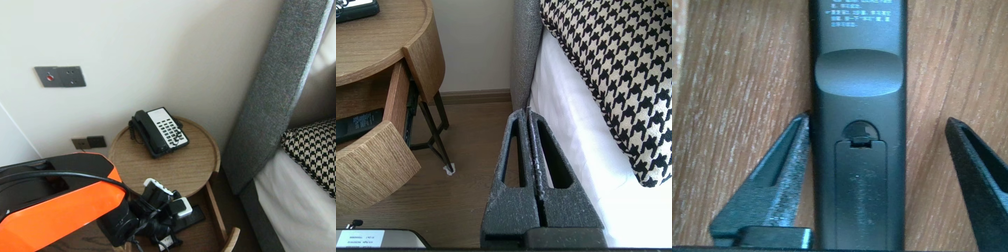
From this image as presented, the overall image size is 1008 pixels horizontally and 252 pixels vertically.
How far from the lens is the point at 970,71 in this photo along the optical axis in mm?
145

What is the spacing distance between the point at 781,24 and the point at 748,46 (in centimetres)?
2.3

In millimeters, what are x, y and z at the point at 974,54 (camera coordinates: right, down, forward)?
(90, -47, 143)

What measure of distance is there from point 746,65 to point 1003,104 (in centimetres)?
17.0

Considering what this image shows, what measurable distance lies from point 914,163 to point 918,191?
0.066 feet

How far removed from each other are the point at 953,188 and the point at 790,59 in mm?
137

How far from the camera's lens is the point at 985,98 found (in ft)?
0.481

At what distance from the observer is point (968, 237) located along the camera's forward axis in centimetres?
15.2

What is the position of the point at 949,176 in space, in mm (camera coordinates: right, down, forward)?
(76, 36, 152)

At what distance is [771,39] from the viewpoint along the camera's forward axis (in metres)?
0.136

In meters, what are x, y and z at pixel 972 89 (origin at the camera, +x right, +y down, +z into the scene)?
(0.090, -0.025, 0.146)

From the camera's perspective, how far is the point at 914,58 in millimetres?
144

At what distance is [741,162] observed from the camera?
5.72 inches

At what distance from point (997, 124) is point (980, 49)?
0.176ft

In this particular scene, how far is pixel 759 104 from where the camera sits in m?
0.139

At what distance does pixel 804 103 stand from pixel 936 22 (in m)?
0.099

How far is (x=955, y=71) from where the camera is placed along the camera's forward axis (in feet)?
0.475

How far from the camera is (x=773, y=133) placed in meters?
0.142
